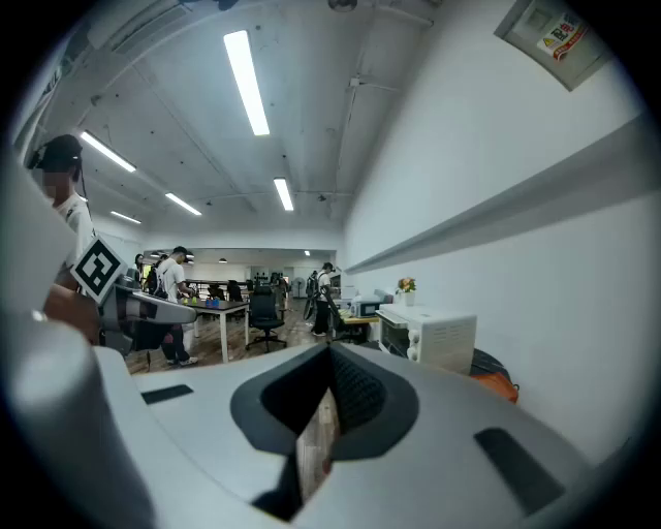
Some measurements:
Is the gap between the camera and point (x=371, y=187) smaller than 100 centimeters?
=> No.
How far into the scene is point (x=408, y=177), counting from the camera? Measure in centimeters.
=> 119.0 centimeters.
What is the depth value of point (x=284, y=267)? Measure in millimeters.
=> 5002 millimeters.
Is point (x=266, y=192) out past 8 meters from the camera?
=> No.
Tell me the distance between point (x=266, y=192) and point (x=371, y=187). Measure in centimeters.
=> 269.8 centimeters.
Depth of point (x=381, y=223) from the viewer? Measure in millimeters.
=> 1825 millimeters.
